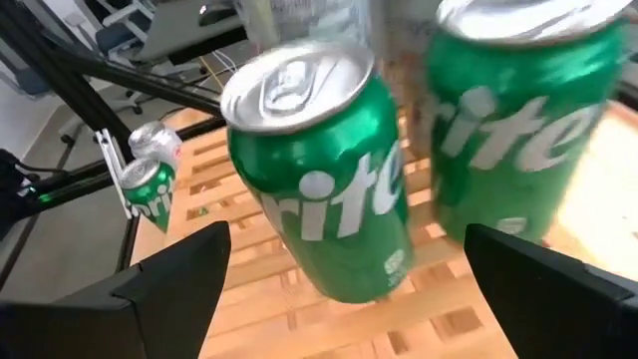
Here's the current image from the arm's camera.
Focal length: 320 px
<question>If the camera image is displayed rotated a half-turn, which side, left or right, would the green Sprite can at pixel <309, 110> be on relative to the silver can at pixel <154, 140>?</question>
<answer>left</answer>
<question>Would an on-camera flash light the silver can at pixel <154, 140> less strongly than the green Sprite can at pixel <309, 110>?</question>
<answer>yes</answer>
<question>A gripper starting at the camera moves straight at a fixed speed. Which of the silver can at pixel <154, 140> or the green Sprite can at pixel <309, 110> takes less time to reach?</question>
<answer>the green Sprite can</answer>
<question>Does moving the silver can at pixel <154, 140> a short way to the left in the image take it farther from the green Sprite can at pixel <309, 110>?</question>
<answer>yes</answer>
